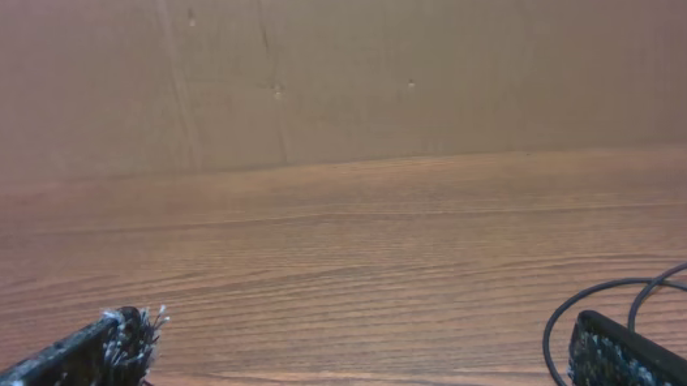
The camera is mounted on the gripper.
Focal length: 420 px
What is the distance between the camera and the spot at x=252, y=123?
Answer: 63.6 cm
Find the depth of the spot at x=489, y=151.
Answer: 61.6 cm
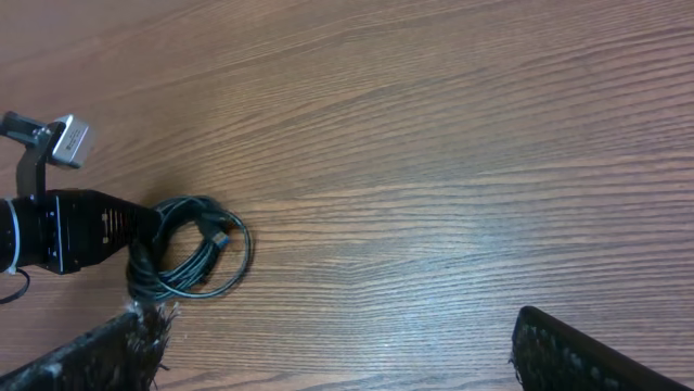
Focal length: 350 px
What is the distance between the camera and the spot at x=303, y=223?
Answer: 35.1 cm
Find the depth of the spot at x=39, y=23.
Answer: 68.1 cm
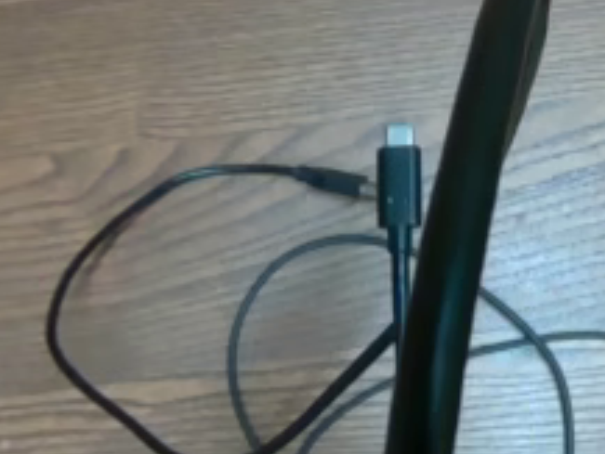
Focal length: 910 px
What is the distance between the camera and the spot at x=572, y=343?
Answer: 45.2 cm
Find the depth of the spot at x=271, y=357.
Answer: 46.6 cm
